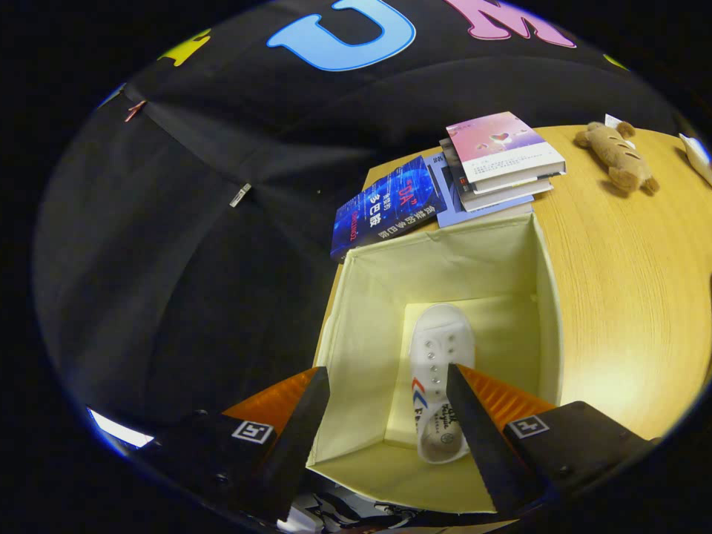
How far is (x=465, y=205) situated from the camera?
0.325 metres

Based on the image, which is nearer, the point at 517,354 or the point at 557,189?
the point at 517,354

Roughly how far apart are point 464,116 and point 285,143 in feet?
1.754

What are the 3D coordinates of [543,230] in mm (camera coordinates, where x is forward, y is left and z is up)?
(278, -273, 67)

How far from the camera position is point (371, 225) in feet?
1.354

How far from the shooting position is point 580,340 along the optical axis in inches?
7.17

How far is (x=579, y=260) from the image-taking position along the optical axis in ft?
0.728

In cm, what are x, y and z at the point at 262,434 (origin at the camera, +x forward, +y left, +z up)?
(6.3, 3.7, -6.8)

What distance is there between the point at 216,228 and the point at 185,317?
325 mm

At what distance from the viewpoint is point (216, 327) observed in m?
0.616

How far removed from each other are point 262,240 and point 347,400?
0.699 meters

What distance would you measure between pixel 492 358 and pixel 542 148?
1.159 feet

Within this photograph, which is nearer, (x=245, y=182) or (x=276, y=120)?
(x=276, y=120)

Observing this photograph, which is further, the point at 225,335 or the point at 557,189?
the point at 225,335

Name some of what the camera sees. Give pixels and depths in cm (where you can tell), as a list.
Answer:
- pale yellow storage box (549, 297)
- brown plush toy (615, 156)
- table (633, 297)
- white shoe (437, 348)
- blue book (386, 208): 40.6 cm

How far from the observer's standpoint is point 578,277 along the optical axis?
215 millimetres

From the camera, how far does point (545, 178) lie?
0.246m

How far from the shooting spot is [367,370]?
257 mm
